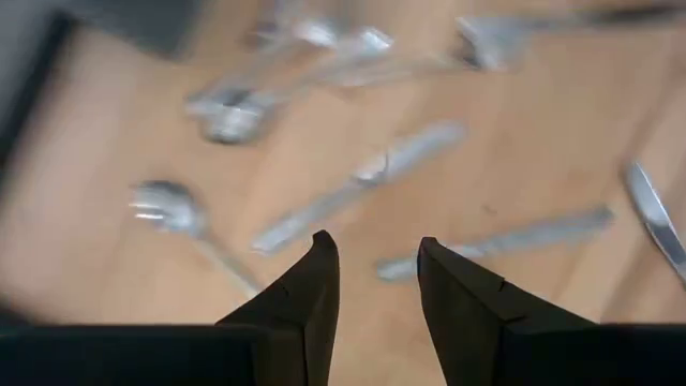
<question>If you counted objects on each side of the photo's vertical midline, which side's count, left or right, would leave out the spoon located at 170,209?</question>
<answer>Right</answer>
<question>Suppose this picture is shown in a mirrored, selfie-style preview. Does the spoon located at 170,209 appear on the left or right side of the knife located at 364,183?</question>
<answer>Right</answer>
